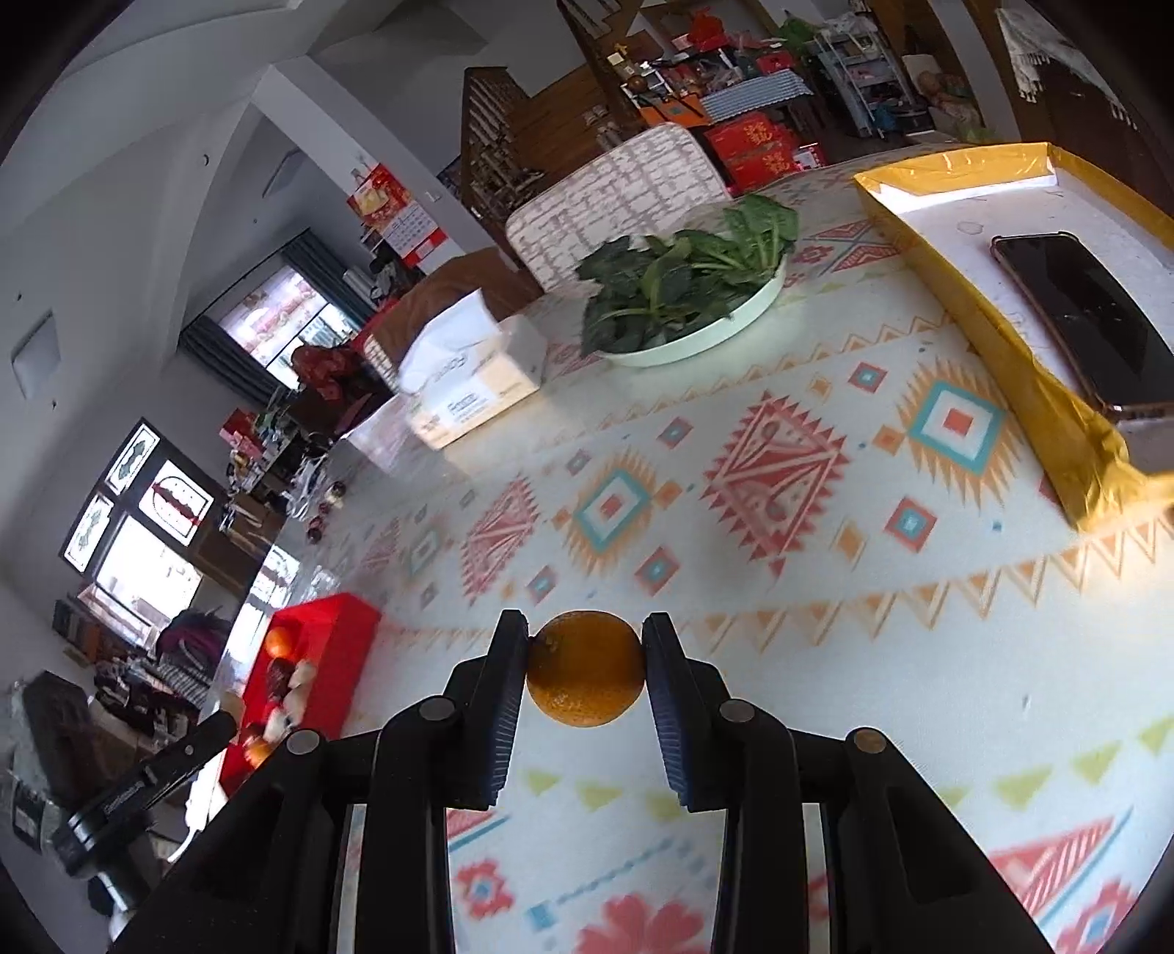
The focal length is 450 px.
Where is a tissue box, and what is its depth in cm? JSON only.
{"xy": [507, 362], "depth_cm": 37.8}
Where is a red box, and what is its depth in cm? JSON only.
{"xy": [336, 627], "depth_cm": 30.3}
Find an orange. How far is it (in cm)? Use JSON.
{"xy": [585, 671], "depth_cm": 10.8}
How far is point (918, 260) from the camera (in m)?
0.179
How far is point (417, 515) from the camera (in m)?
0.409
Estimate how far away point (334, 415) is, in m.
3.345
